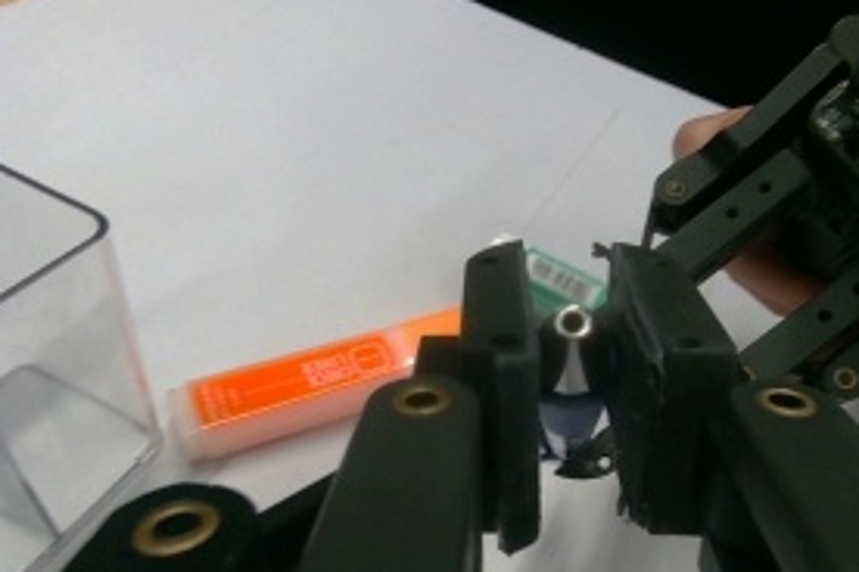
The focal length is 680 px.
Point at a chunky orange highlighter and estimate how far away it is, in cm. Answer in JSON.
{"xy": [241, 405], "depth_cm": 20.9}
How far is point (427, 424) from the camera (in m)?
0.076
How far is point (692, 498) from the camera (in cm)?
9.1
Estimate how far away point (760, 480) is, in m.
0.071
